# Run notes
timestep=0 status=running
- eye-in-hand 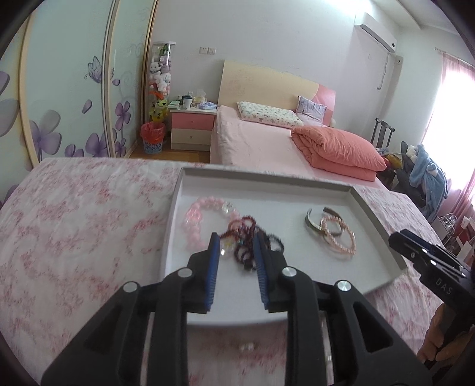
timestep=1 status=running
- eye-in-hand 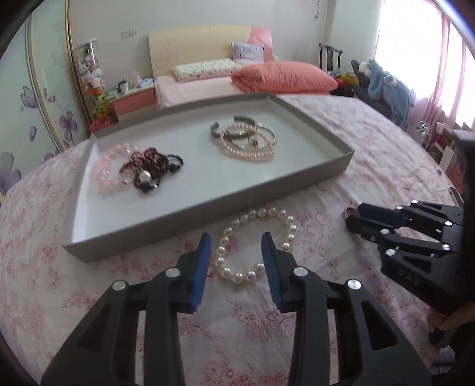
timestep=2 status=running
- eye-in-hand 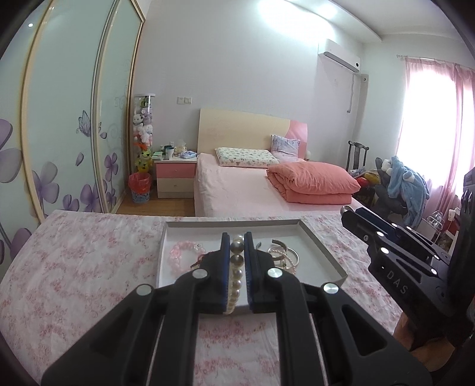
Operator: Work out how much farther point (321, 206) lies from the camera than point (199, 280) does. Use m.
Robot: 1.24 m
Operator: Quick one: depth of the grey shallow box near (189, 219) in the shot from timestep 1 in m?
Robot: 0.14 m
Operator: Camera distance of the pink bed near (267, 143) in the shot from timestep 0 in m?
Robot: 1.29 m
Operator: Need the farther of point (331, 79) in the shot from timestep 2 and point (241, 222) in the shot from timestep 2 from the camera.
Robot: point (331, 79) in the shot from timestep 2
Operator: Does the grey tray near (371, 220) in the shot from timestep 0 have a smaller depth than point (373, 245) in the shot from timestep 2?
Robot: no
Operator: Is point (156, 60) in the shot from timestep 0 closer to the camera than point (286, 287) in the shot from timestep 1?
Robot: no
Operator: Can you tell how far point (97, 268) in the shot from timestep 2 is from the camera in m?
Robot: 0.24 m
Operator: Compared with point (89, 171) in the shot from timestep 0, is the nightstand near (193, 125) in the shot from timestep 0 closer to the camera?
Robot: no
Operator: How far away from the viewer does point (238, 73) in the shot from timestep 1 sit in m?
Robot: 1.22 m
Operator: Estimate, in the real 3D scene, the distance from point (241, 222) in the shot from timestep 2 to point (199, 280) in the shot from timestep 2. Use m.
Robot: 0.34 m
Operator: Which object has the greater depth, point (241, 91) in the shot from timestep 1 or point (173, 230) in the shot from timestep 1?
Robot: point (241, 91) in the shot from timestep 1
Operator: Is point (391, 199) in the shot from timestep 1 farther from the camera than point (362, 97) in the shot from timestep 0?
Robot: no
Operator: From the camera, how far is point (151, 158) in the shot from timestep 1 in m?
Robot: 0.21 m
